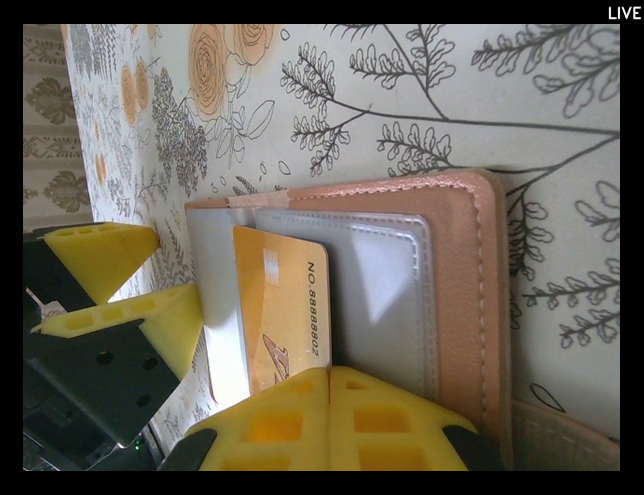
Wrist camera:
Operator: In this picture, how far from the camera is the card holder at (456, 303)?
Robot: 6.6 cm
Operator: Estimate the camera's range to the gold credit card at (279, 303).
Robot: 11.2 cm
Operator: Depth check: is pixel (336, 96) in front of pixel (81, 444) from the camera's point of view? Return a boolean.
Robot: True
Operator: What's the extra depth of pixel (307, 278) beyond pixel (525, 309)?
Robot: 3.6 cm
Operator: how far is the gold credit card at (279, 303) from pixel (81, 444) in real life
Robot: 11.6 cm
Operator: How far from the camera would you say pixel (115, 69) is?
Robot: 27.3 cm
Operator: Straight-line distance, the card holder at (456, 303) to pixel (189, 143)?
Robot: 15.2 cm
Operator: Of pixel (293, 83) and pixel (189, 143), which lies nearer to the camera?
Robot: Pixel (293, 83)
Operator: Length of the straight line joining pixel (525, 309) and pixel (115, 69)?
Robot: 32.1 cm
